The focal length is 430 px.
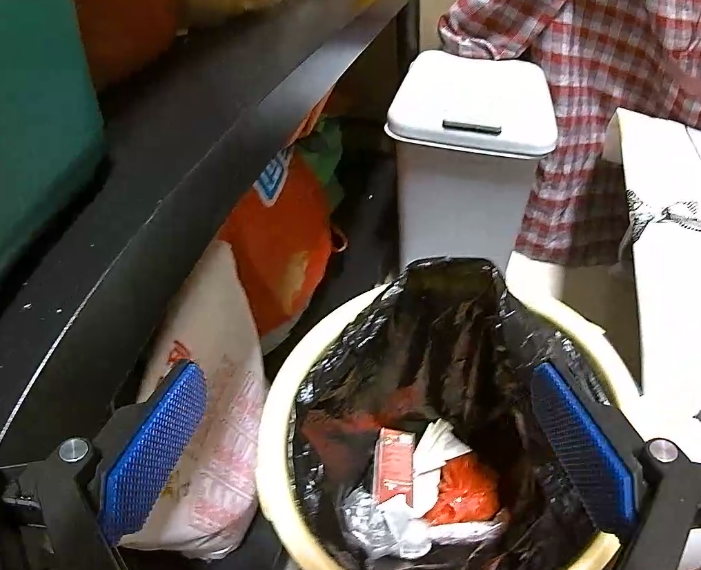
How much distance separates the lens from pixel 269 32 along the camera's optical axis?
11.63 inches

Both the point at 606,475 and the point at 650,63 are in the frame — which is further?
the point at 650,63

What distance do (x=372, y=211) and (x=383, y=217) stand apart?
0.024 m

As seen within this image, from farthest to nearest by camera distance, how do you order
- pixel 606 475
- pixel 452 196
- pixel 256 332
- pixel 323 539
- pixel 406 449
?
1. pixel 452 196
2. pixel 406 449
3. pixel 256 332
4. pixel 323 539
5. pixel 606 475

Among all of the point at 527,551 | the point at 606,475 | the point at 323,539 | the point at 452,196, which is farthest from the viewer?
the point at 452,196

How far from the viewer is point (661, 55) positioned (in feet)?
1.418

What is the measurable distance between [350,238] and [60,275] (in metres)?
0.540

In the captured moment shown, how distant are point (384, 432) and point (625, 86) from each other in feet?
2.058

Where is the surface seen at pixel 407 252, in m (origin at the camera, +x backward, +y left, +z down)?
(-0.607, -0.082, -0.046)

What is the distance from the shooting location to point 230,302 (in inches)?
13.47

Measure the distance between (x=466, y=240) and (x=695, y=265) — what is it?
0.307 meters

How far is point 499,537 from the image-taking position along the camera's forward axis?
37.0cm

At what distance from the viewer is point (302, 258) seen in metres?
0.466

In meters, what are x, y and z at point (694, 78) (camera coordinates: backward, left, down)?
(-0.415, -0.505, -0.289)

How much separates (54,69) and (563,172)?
671 mm

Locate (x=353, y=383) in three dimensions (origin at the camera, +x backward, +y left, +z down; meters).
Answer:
(-0.339, -0.002, 0.080)

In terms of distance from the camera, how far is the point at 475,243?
1.830 ft

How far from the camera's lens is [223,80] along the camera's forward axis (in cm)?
23.4

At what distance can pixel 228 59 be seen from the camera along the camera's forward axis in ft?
0.849

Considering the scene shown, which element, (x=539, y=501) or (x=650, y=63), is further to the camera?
(x=650, y=63)

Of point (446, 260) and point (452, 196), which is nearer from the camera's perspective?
point (446, 260)

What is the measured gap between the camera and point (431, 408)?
446 mm

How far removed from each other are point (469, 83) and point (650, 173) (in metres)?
0.248
